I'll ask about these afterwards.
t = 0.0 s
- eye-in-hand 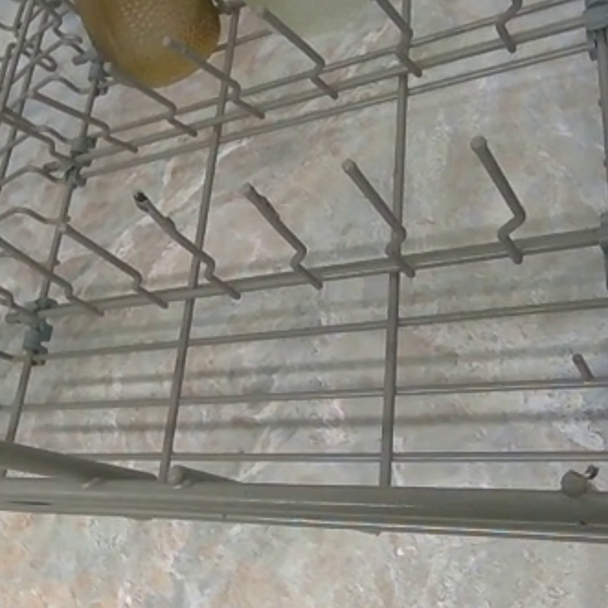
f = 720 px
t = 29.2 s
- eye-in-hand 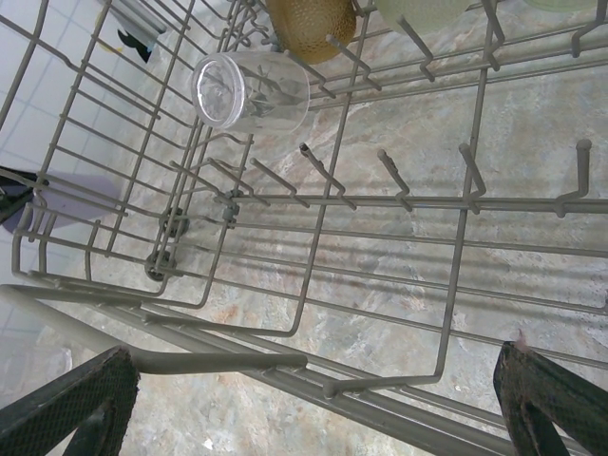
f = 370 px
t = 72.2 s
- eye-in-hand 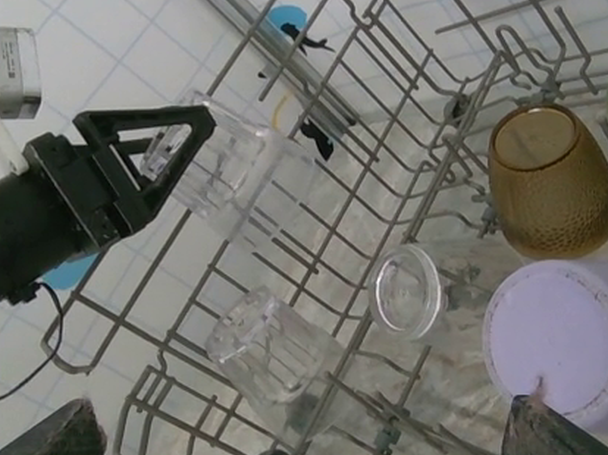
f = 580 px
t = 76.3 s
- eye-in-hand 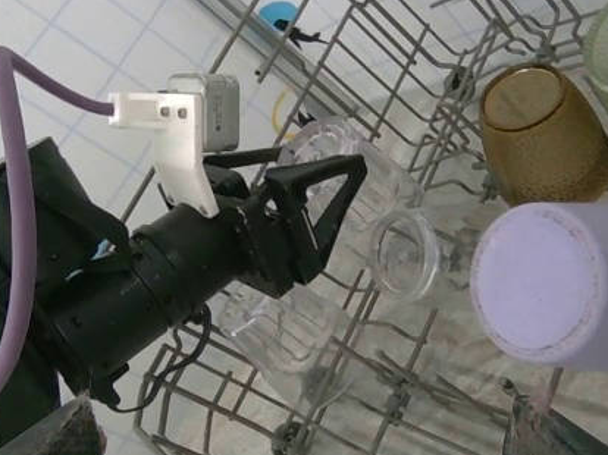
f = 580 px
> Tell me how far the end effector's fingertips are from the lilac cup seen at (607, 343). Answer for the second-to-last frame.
0.141m
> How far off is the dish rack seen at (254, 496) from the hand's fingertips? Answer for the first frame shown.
0.066m
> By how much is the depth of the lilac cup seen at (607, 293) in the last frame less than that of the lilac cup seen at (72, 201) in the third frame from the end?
0.160m
